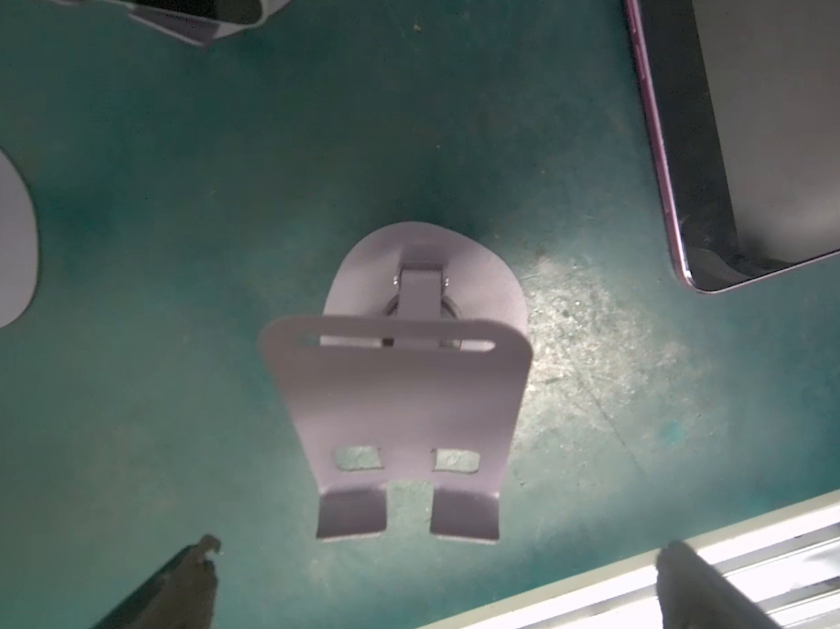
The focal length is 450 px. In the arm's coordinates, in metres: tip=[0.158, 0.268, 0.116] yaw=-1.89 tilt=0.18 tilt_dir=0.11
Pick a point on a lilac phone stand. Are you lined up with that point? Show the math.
Lilac phone stand: pixel (398, 410)
Spot straight below the gripper: (442, 456)
Offset right in the picture ~ -0.010 m
Offset up in the picture ~ 0.021 m
Picture right, in the arm's axes = (cos(yaw), sin(yaw)) = (cos(-1.89), sin(-1.89)) = (-0.314, -0.949)
Picture up, in the arm's axes = (-sin(yaw), cos(yaw)) = (0.949, -0.314)
Move = offset right * picture right + offset up * picture up = -0.010 * (-0.314, -0.949) + 0.021 * (0.949, -0.314) = (0.023, 0.003) m
Goal = tip + move = (0.158, 0.268) + (0.023, 0.003) = (0.181, 0.271) m
Distance to move = sqrt(0.023**2 + 0.003**2) = 0.023 m
Lined up (within 0.02 m)? 0.023 >= 0.02, so no
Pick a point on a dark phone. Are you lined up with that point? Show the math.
Dark phone: pixel (763, 94)
Spot straight below the gripper: (442, 456)
Offset right in the picture ~ 0.107 m
Offset up in the picture ~ 0.096 m
Picture right, in the arm's axes = (cos(yaw), sin(yaw)) = (cos(-1.89), sin(-1.89)) = (-0.314, -0.949)
Picture up, in the arm's axes = (-sin(yaw), cos(yaw)) = (0.949, -0.314)
Move = offset right * picture right + offset up * picture up = 0.107 * (-0.314, -0.949) + 0.096 * (0.949, -0.314) = (0.058, -0.132) m
Goal = tip + move = (0.158, 0.268) + (0.058, -0.132) = (0.216, 0.136) m
Distance to move = sqrt(0.058**2 + (-0.132)**2) = 0.144 m
Lined up (within 0.02 m)? 0.144 >= 0.02, so no
